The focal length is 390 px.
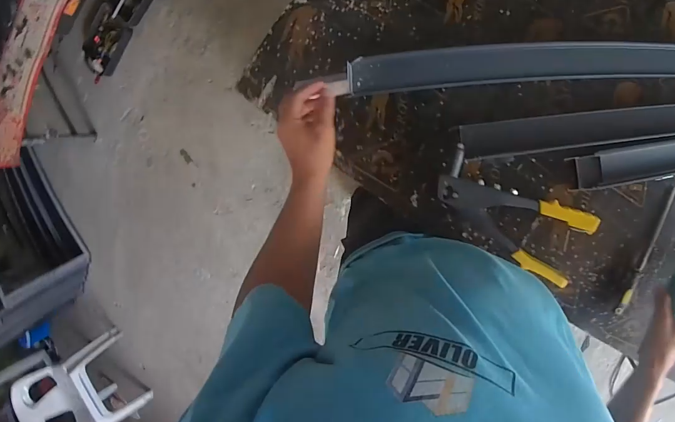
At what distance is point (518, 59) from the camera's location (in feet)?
1.568

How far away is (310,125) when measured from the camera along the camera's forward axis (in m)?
0.455

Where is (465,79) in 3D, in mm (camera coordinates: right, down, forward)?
(177, -189, 508)

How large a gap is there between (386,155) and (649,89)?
0.430 meters

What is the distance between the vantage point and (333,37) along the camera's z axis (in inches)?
21.77

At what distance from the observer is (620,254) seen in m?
0.476

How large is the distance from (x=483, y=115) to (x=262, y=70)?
36.1cm

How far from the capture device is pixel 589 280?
19.45 inches

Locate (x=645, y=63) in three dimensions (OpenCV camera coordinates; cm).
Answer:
(45.5, -22.7, 41.6)

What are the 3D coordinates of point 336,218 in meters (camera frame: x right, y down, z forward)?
(-0.002, 0.026, 1.358)

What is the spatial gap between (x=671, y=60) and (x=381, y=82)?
1.540 ft

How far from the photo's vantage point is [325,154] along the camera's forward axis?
457 mm

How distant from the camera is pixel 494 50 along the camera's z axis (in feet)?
1.593

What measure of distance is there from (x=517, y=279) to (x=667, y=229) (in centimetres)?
32.3

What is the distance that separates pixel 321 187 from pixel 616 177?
1.369ft

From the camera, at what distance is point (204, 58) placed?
150.0 cm

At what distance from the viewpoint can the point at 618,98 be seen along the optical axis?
449 millimetres

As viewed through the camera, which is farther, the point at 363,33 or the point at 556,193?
the point at 363,33

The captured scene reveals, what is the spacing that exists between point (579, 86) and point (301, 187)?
16.56 inches

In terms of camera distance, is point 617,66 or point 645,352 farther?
point 617,66
